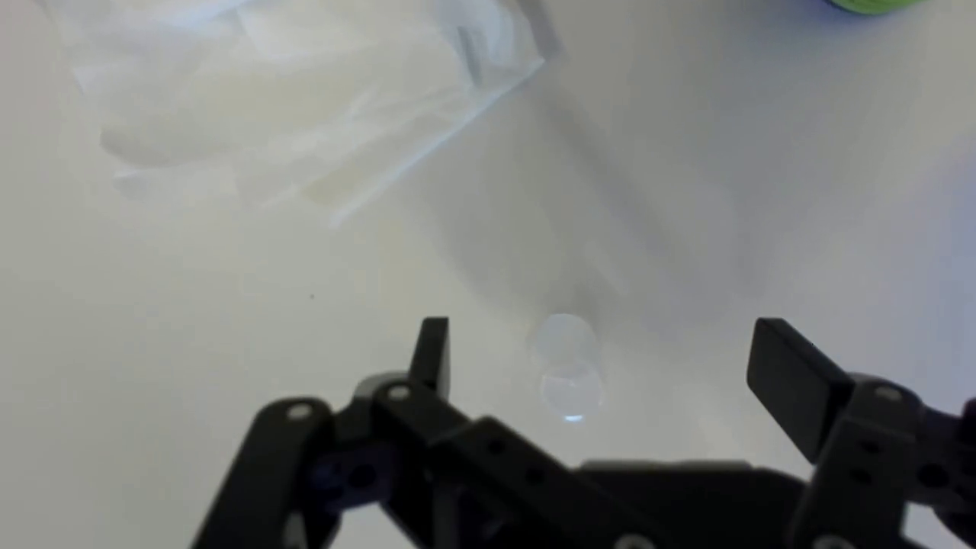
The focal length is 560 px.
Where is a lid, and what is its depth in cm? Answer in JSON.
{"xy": [567, 367], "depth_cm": 19.9}
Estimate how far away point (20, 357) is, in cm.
20.5
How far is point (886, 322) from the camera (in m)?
0.190
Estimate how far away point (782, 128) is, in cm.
17.7
